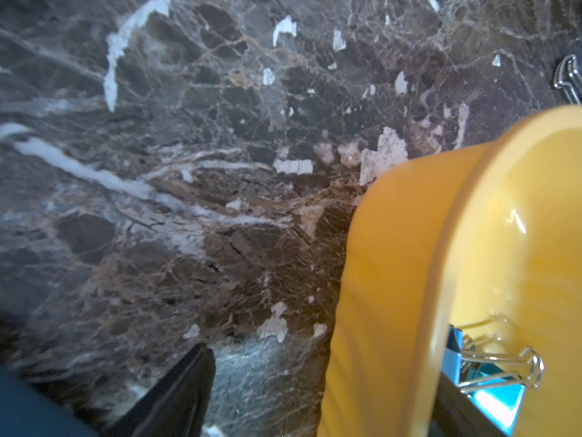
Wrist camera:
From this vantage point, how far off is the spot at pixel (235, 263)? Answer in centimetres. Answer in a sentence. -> The spot at pixel (235, 263) has a depth from the camera of 10.7cm.
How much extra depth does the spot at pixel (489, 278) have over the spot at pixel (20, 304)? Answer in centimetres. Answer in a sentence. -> From the viewpoint, the spot at pixel (489, 278) is farther than the spot at pixel (20, 304) by approximately 6.3cm.
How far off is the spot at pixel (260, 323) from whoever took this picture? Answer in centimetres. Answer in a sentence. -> From where the picture was taken, the spot at pixel (260, 323) is about 11.3cm away.
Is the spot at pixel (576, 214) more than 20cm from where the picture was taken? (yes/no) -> no
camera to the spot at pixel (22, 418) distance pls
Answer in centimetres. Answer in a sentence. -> From the viewpoint of this photo, the spot at pixel (22, 418) is 8.2cm away.
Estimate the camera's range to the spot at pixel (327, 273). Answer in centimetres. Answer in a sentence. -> The estimated depth of the spot at pixel (327, 273) from the camera is 12.0cm.
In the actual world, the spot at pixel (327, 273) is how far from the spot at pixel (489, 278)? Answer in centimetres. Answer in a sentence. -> Going straight from the spot at pixel (327, 273) to the spot at pixel (489, 278) covers 11.6cm.
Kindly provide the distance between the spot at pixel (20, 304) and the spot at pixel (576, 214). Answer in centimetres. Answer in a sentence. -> As the crow flies, the spot at pixel (20, 304) to the spot at pixel (576, 214) is 24.2cm.
